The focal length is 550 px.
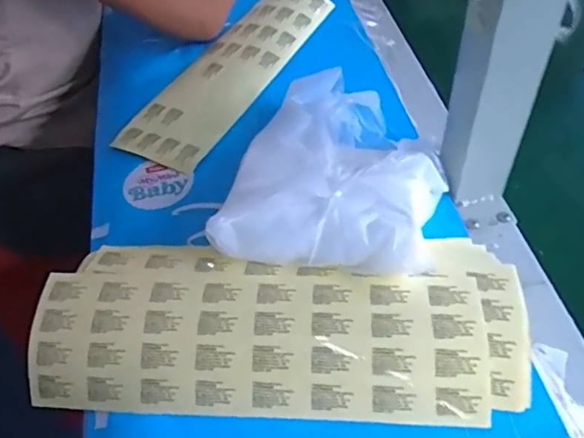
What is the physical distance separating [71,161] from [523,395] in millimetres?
582

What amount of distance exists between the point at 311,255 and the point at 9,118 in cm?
45.2

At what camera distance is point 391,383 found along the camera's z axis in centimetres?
33.3

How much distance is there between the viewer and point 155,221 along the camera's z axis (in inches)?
18.01

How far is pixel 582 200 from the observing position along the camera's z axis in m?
1.325

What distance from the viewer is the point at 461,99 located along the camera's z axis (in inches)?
16.06

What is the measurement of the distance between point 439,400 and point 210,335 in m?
0.147

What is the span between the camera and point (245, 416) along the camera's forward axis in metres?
0.341

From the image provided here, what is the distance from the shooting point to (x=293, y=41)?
609 millimetres

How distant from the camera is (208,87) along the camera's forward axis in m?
0.563

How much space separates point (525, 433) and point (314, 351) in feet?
0.426

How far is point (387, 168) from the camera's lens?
40.3 cm

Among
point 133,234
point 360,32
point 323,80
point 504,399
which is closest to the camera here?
point 504,399

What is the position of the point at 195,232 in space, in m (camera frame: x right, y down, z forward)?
(-0.080, 0.011, 0.445)

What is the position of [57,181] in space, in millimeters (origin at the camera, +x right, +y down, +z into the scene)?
(-313, -51, 715)

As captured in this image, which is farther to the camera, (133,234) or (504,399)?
(133,234)

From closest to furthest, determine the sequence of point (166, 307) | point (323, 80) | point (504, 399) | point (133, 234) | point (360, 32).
point (504, 399) → point (166, 307) → point (133, 234) → point (323, 80) → point (360, 32)

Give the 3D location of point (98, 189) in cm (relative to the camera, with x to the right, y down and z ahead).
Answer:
(-17.8, -2.8, 49.7)

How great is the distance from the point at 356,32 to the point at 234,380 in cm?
42.6

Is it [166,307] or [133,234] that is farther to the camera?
[133,234]

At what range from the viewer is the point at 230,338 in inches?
13.77

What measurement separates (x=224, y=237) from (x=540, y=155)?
1.146 meters

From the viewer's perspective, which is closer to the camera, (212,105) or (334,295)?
(334,295)
